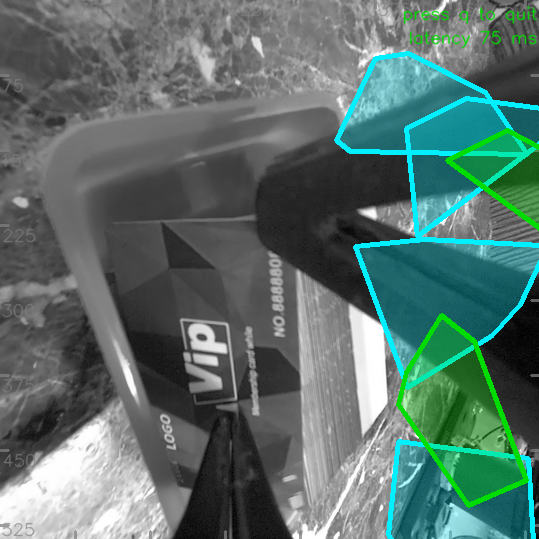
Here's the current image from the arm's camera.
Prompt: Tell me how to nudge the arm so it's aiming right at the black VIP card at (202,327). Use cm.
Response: 0.6 left; 3.5 up

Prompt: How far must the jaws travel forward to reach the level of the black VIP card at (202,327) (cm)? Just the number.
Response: 0.6

